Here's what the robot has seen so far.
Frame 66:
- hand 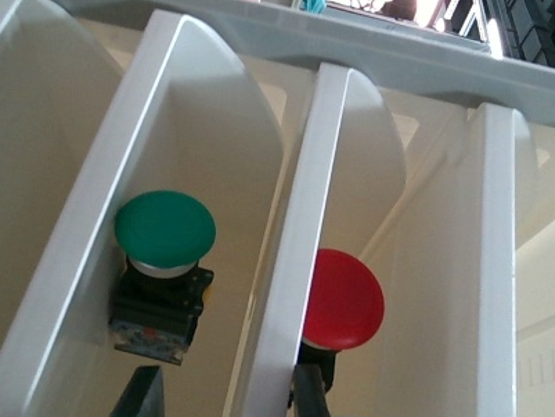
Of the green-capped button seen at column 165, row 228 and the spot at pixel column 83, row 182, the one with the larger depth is the green-capped button seen at column 165, row 228.
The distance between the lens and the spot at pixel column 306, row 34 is 20.8 cm.
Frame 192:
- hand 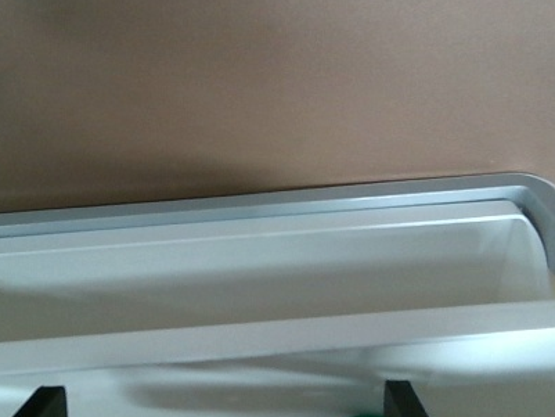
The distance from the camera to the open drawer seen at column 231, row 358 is 15.0 cm.
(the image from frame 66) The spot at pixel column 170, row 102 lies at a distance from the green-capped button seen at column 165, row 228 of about 5.9 cm.
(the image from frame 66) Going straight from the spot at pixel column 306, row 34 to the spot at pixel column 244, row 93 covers 3.8 cm.
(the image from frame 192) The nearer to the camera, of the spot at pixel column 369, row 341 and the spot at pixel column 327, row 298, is the spot at pixel column 369, row 341.
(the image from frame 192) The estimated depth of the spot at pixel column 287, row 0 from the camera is 18.4 cm.
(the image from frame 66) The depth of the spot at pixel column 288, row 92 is 23.2 cm.
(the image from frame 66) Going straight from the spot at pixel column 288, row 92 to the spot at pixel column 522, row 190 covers 12.2 cm.
